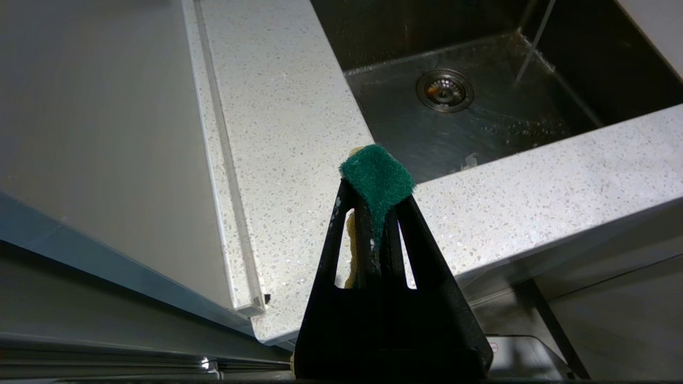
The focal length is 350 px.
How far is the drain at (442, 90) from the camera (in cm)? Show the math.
True size ≈ 12.0 cm
Endpoints: (416, 90), (473, 90)
Size in the image = 473 - 416 = 57 px
Distance = focal length * true size / size in the image = 350 * 12.0 / 57 = 73.7 cm
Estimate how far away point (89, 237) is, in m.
0.117
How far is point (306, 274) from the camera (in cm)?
31.2
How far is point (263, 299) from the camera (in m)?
0.301
